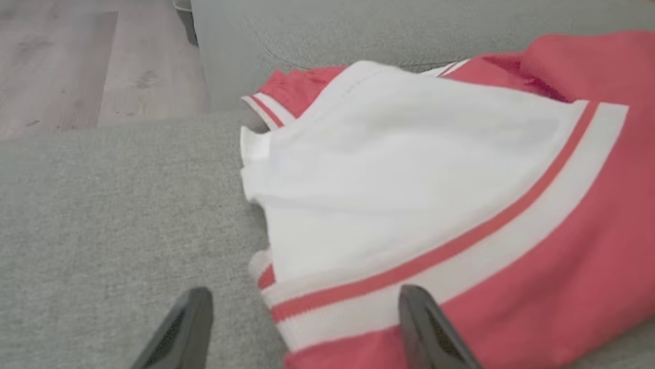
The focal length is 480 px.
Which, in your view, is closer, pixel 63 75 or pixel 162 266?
pixel 162 266

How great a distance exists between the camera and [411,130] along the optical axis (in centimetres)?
17.5

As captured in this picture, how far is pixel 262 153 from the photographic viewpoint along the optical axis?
0.179m

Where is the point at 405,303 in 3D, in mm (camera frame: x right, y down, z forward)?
(16, 24, 97)

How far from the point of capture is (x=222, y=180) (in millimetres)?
184

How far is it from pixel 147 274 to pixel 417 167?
0.091 m

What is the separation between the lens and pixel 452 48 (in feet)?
1.566

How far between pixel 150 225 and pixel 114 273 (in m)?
0.025

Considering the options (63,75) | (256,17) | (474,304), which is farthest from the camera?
(63,75)

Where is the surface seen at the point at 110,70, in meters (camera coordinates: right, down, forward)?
(-0.624, -0.325, 1.398)

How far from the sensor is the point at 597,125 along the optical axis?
0.568ft

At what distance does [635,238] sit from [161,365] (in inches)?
4.94

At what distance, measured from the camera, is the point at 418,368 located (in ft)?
0.278

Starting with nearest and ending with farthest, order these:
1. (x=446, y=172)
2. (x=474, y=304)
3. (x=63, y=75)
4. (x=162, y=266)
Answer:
(x=474, y=304) → (x=162, y=266) → (x=446, y=172) → (x=63, y=75)

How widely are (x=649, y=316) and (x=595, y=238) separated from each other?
2.5 cm

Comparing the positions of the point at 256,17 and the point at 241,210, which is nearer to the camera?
the point at 241,210

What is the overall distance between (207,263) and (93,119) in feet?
3.638

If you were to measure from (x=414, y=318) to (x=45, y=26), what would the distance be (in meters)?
2.091

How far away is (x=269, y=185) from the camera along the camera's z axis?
16.0 cm

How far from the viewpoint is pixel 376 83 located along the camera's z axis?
0.626 feet

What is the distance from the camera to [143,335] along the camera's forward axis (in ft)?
0.372

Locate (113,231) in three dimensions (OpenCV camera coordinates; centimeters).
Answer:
(-7.0, 1.5, 15.3)

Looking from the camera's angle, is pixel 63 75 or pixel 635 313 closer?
pixel 635 313
